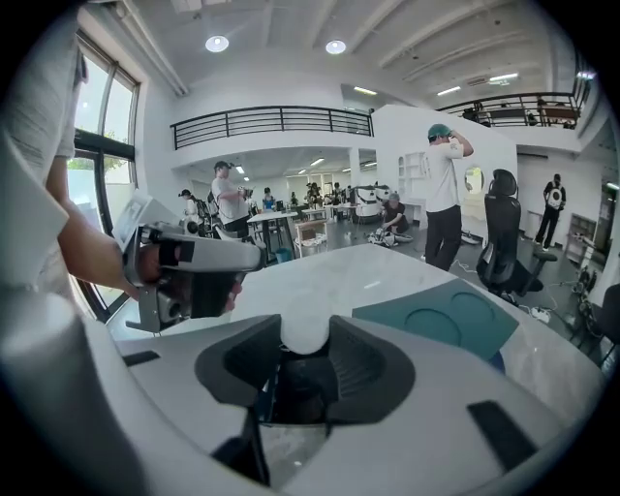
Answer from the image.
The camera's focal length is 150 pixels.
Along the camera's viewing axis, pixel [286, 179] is 5.08 m out.
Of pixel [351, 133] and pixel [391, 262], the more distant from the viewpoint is pixel [351, 133].
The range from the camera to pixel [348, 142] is 3.86 m.
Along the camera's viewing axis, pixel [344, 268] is 0.52 m out.
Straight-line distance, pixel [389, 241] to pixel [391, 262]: 2.16 m.
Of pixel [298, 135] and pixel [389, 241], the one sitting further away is pixel [298, 135].
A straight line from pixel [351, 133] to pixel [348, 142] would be 0.44 m long.
